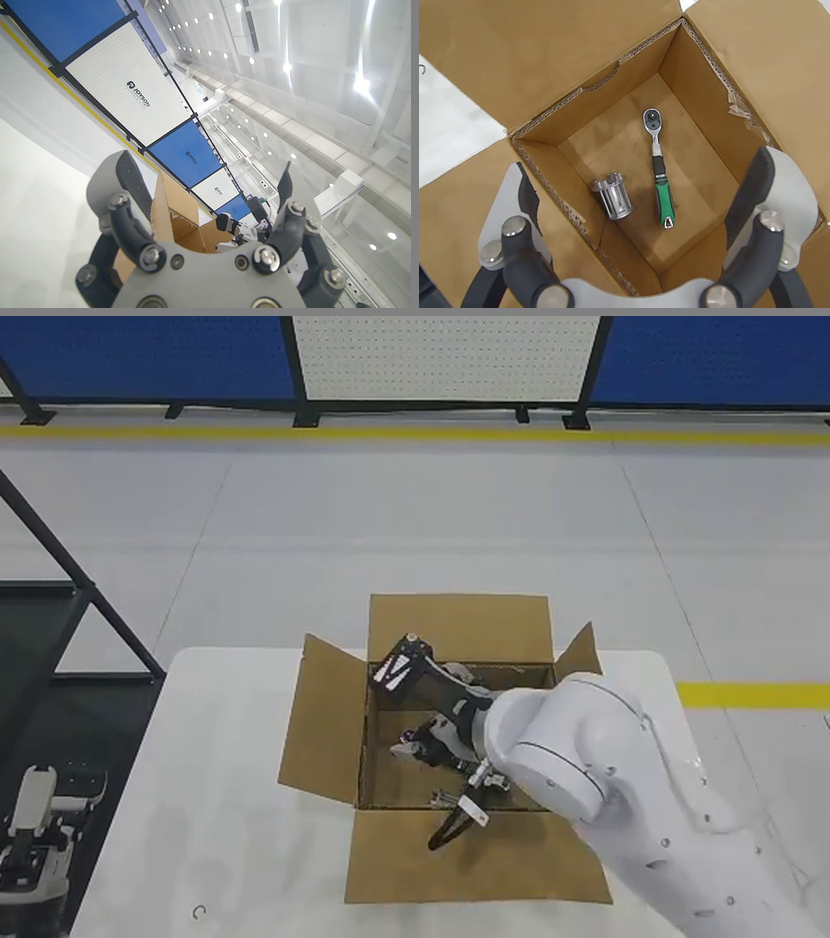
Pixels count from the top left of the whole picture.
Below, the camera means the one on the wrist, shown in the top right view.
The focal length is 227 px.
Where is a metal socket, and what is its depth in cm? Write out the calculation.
Pixel: (615, 200)
Edges: (605, 179), (622, 218)
Size in the image = sqrt((622 - 605)^2 + (218 - 179)^2) = 43 px
Real size ≈ 6.5 cm
Distance from the camera = focal length * real size / size in the image = 227 * 6.5 / 43 = 34.3 cm
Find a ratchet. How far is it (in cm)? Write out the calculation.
Pixel: (658, 167)
Edges: (650, 108), (670, 228)
Size in the image = sqrt((670 - 650)^2 + (228 - 108)^2) = 122 px
Real size ≈ 20.2 cm
Distance from the camera = focal length * real size / size in the image = 227 * 20.2 / 122 = 37.6 cm
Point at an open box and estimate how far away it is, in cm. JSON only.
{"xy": [541, 22], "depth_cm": 19.0}
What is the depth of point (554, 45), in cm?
20.5
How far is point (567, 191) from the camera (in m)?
0.27
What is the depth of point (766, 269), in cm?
6.4
